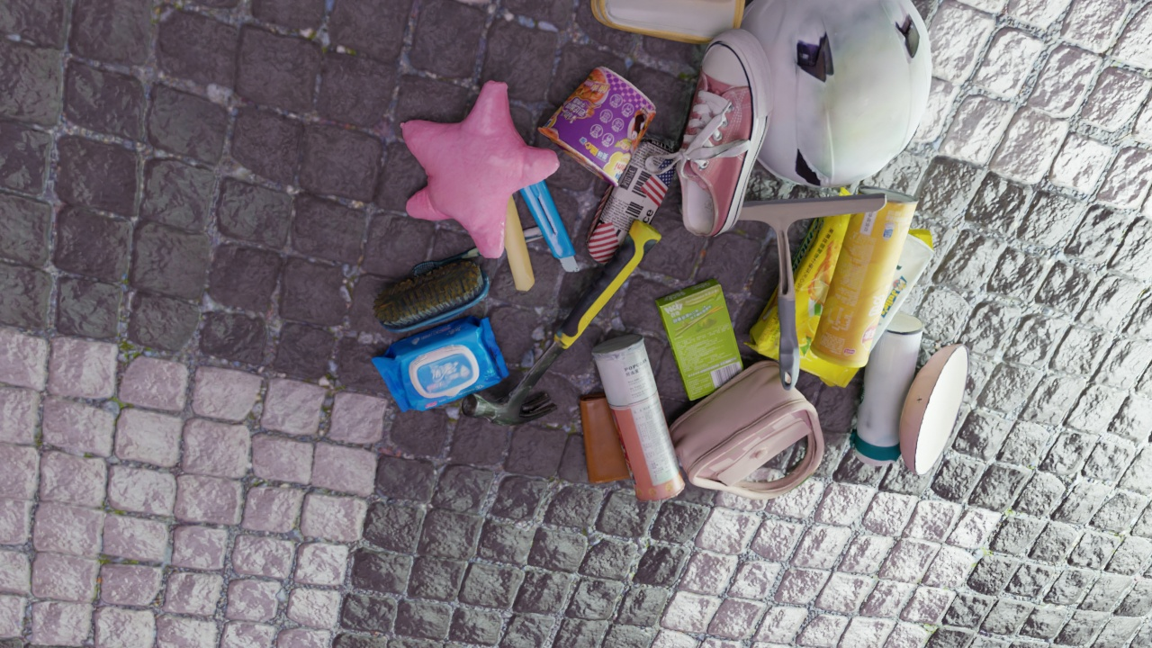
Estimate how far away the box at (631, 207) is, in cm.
100.6
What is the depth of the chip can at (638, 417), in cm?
109.0
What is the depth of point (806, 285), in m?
1.050
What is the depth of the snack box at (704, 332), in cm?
110.9
